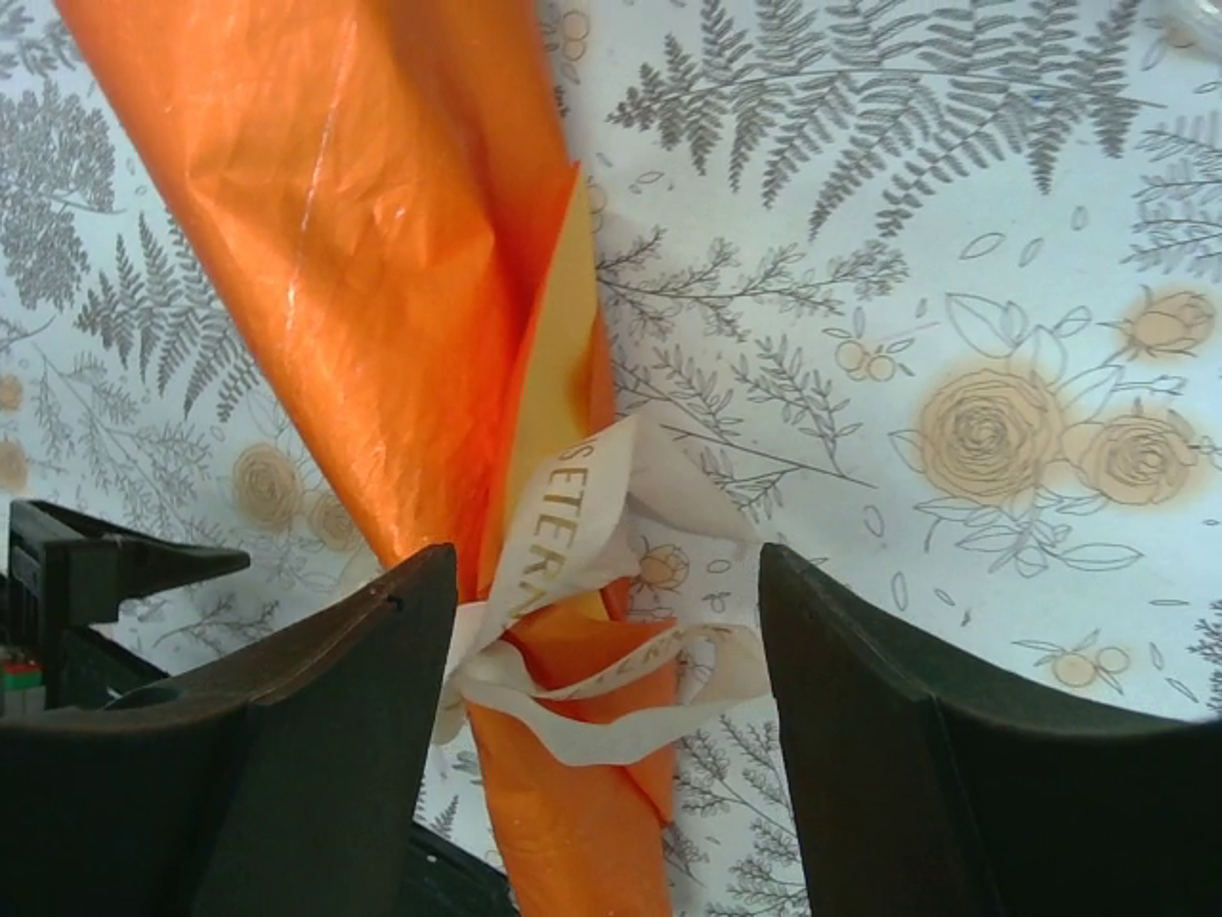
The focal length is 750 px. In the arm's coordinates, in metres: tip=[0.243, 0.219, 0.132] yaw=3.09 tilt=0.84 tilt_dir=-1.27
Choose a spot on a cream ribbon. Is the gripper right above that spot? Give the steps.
Cream ribbon: at (566, 545)
Where the gripper would land: (732, 491)
Error right in the picture: about -0.017 m
Error up in the picture: about -0.002 m
Picture right, in the arm's axes = (cos(yaw), sin(yaw)) = (cos(3.09), sin(3.09)) = (-0.999, 0.052)
Picture up, in the arm's axes = (-sin(yaw), cos(yaw)) = (-0.052, -0.999)
Move = error right * picture right + error up * picture up = -0.017 * (-0.999, 0.052) + (-0.002) * (-0.052, -0.999) = (0.017, 0.001) m
Target = tip + move = (0.243, 0.219) + (0.017, 0.001) = (0.260, 0.220) m
Distance to move = sqrt(0.017^2 + 0.001^2) = 0.017 m
Lined up (within 0.02 m)? 0.017 < 0.02, so yes
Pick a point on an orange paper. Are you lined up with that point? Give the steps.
Orange paper: at (358, 163)
Where the gripper would land: (732, 491)
Error right in the picture: about -0.070 m
Error up in the picture: about 0.088 m
Picture right, in the arm's axes = (cos(yaw), sin(yaw)) = (cos(3.09), sin(3.09)) = (-0.999, 0.052)
Picture up, in the arm's axes = (-sin(yaw), cos(yaw)) = (-0.052, -0.999)
Move = error right * picture right + error up * picture up = -0.070 * (-0.999, 0.052) + 0.088 * (-0.052, -0.999) = (0.065, -0.092) m
Target = tip + move = (0.243, 0.219) + (0.065, -0.092) = (0.308, 0.127) m
Distance to move = sqrt(0.065^2 + (-0.092)^2) = 0.113 m
Lined up (within 0.02 m)? 0.113 >= 0.02, so no
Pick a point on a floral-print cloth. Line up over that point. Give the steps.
Floral-print cloth: at (909, 237)
Where the gripper would land: (732, 491)
Error right in the picture: about 0.055 m
Error up in the picture: about 0.082 m
Picture right, in the arm's axes = (cos(yaw), sin(yaw)) = (cos(3.09), sin(3.09)) = (-0.999, 0.052)
Picture up, in the arm's axes = (-sin(yaw), cos(yaw)) = (-0.052, -0.999)
Move = error right * picture right + error up * picture up = 0.055 * (-0.999, 0.052) + 0.082 * (-0.052, -0.999) = (-0.059, -0.079) m
Target = tip + move = (0.243, 0.219) + (-0.059, -0.079) = (0.184, 0.140) m
Distance to move = sqrt((-0.059)^2 + (-0.079)^2) = 0.099 m
Lined up before the move (within 0.02 m)? 0.099 >= 0.02, so no
